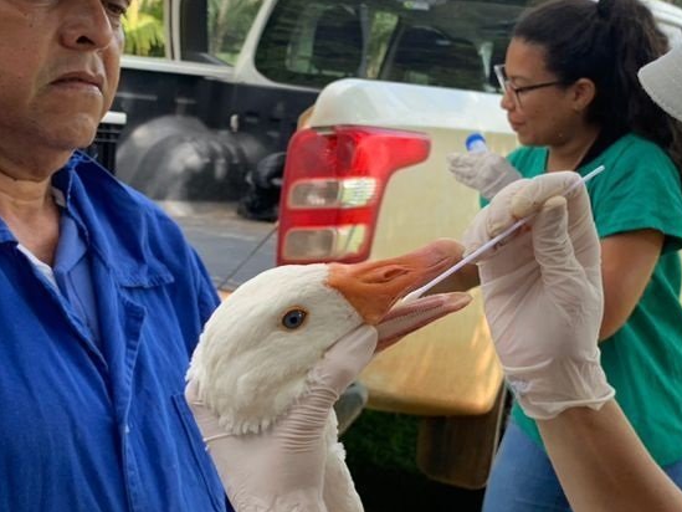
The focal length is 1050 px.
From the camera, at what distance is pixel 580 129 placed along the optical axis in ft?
10.9

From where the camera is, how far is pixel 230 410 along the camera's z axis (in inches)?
57.5

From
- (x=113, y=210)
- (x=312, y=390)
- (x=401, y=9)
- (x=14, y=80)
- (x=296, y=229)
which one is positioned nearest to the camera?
(x=312, y=390)

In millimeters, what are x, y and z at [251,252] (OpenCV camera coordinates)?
(-453, -14, 5420)

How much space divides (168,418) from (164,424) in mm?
24

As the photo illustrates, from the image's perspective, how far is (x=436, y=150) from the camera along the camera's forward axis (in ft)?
13.8

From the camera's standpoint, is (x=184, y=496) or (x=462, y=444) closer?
(x=184, y=496)

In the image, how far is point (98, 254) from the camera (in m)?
1.94

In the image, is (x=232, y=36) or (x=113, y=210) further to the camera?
(x=232, y=36)

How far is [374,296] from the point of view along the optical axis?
4.89ft

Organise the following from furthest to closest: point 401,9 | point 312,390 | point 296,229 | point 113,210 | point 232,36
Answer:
point 232,36
point 401,9
point 296,229
point 113,210
point 312,390

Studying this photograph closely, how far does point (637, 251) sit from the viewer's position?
2.96 meters

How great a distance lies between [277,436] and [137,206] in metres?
0.82

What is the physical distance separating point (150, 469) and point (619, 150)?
1915 mm

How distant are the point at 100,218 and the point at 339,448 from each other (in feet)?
2.29

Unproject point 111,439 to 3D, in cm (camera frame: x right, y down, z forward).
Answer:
(-37, 29, 171)

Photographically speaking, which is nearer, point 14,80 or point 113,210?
point 14,80

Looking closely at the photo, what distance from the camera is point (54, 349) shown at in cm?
169

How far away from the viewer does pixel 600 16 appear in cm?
340

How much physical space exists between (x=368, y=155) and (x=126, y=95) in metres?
3.22

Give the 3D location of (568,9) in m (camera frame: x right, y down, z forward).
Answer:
(0.75, -0.81, 3.44)

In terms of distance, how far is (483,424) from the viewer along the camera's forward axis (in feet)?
14.9

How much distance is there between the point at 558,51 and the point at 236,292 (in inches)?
82.8
